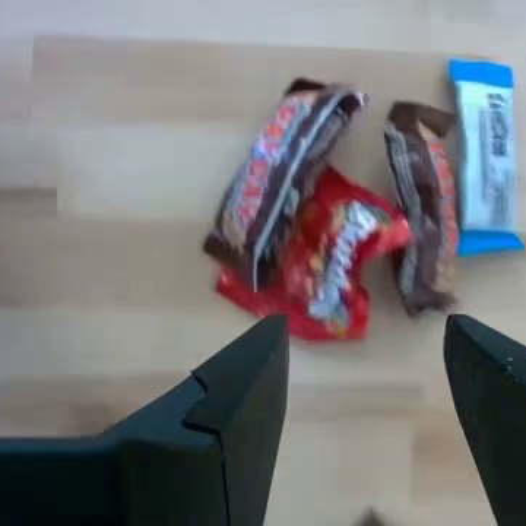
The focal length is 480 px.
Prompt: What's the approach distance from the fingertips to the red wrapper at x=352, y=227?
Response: About 10.7cm.

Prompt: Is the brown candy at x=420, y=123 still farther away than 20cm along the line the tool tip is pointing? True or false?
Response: False.

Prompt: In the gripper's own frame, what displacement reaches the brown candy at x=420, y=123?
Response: Right by 2.8cm, up by 3.8cm, forward by 12.6cm.

